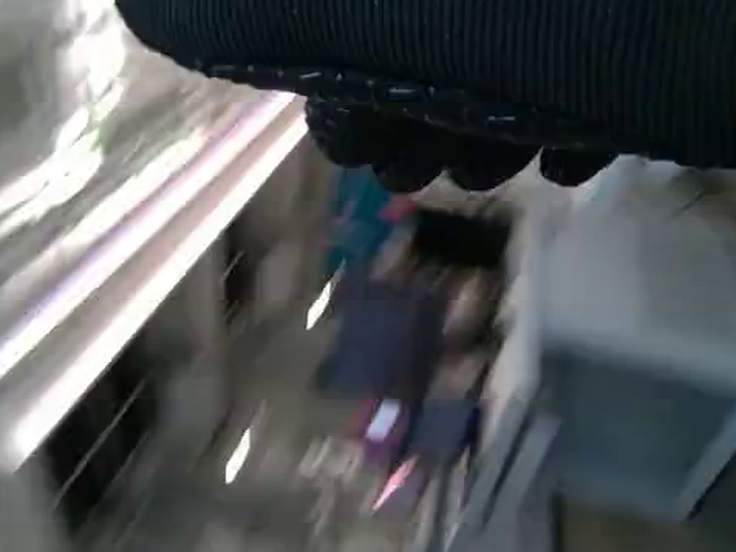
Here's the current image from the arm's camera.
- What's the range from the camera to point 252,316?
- The camera is 526.1 centimetres from point 252,316.
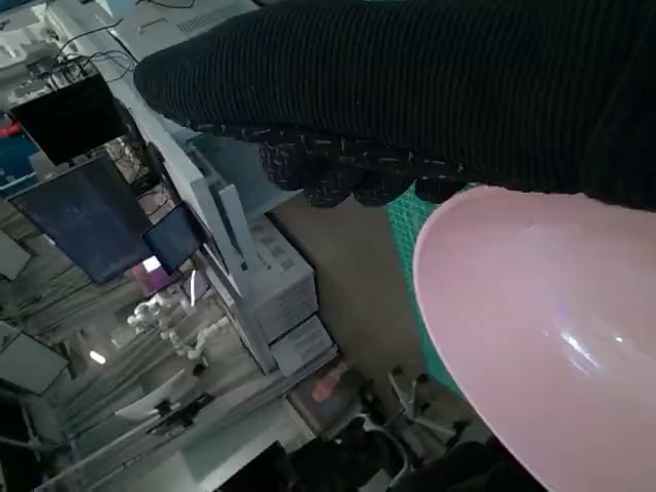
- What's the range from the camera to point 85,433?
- The camera is 374.9 centimetres from point 85,433.
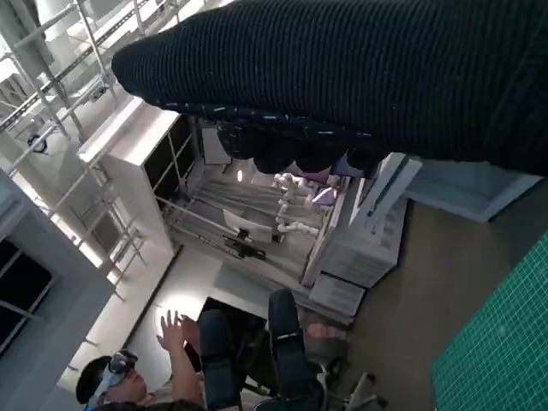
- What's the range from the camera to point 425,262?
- The camera is 252.5 centimetres from point 425,262.
